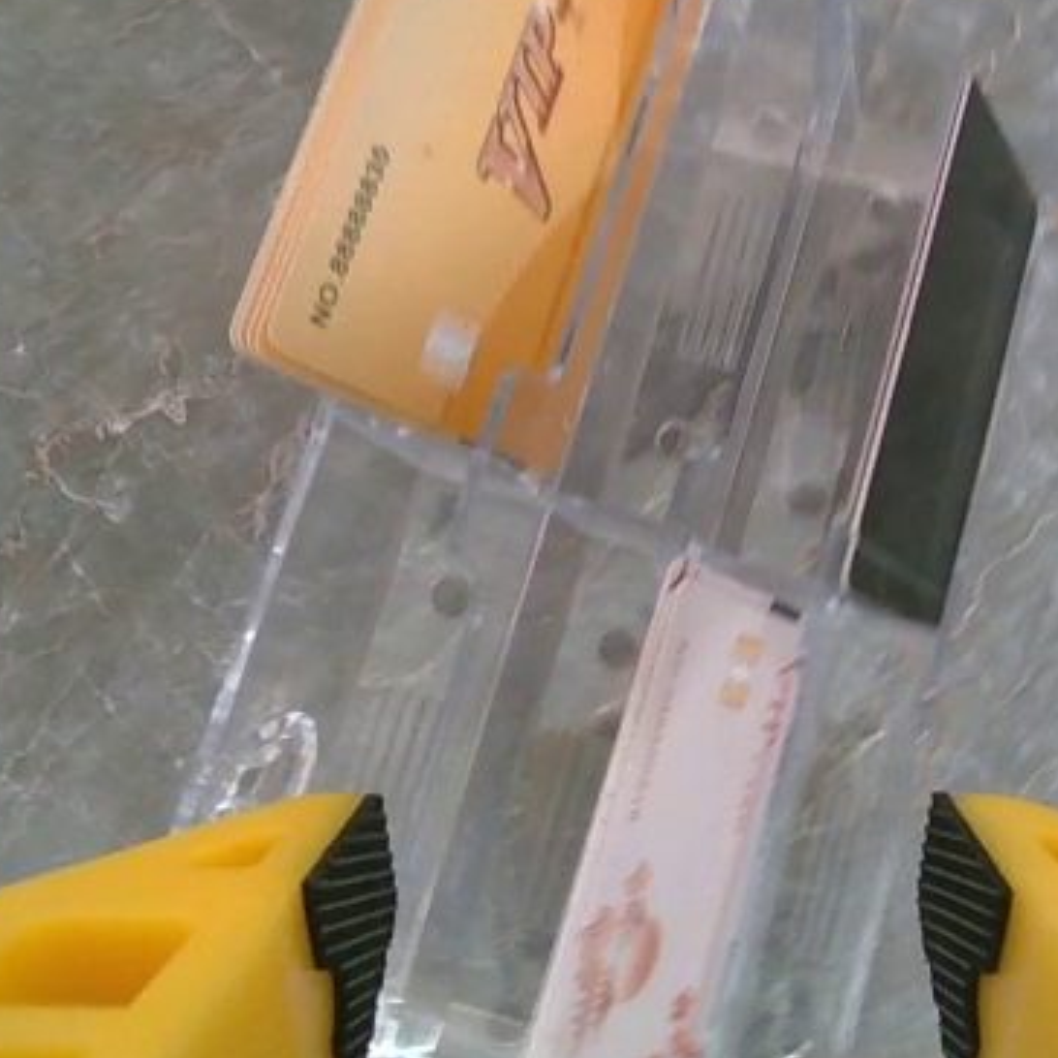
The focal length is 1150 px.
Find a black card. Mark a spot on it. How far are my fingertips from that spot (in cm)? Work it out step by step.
Where the fingertips would meet: at (654, 847), depth ≈ 9.4 cm
Black card: at (946, 364), depth ≈ 21.1 cm
Forward = object depth − fingertip depth = 21.1 − 9.4 = 11.7 cm
Right of the fingertips ≈ 5.5 cm
Down from the fingertips ≈ -4.6 cm
Total distance = √(forward² + right² + down²) = √(11.7² + 5.5² + (-4.6)²) = 13.7 cm
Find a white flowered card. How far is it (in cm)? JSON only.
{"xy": [672, 887], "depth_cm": 17.2}
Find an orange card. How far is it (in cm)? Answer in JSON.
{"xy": [451, 161], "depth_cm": 15.4}
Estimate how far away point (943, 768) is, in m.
0.228
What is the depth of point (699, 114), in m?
0.262
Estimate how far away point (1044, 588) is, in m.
0.234
